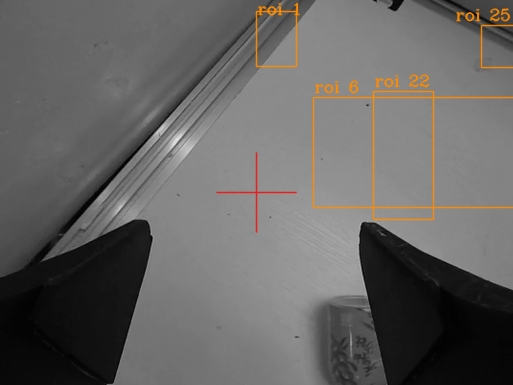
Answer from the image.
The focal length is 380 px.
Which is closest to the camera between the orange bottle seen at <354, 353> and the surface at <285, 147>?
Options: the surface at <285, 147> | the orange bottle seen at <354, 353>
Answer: the orange bottle seen at <354, 353>
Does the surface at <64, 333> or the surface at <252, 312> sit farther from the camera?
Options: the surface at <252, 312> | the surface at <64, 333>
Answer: the surface at <252, 312>
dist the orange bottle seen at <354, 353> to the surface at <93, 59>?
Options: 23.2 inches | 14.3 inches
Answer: 14.3 inches
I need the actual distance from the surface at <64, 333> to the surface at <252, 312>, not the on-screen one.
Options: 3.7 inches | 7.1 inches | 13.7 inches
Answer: 13.7 inches
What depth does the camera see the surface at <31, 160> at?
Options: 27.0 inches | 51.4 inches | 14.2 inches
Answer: 14.2 inches
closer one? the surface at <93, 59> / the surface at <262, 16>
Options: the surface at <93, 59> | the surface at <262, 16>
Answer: the surface at <93, 59>
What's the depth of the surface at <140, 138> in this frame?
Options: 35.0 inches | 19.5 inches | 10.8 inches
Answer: 19.5 inches
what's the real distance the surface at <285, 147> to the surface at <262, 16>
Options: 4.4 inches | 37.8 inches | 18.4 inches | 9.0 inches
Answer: 9.0 inches
